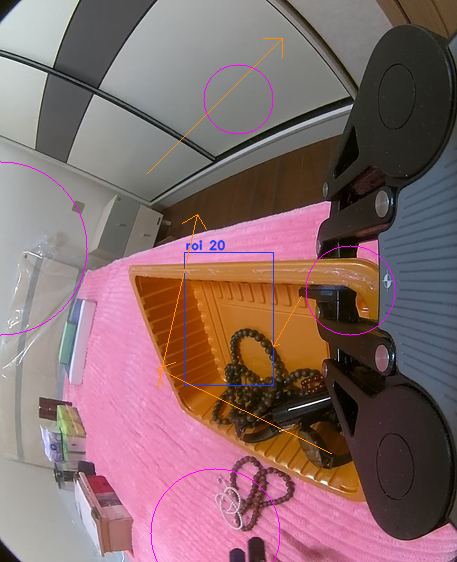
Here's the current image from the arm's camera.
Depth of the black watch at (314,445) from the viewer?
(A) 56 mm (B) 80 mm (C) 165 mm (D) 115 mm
C
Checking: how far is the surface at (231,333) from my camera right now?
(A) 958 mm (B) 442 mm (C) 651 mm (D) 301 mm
D
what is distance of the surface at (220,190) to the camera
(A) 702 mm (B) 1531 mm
B
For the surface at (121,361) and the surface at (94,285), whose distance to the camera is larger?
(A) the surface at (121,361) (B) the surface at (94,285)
B
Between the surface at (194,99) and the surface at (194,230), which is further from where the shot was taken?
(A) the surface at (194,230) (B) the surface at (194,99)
A
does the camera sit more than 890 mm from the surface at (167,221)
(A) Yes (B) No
A
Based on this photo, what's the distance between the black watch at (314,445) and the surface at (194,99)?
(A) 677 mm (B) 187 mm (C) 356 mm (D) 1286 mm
D
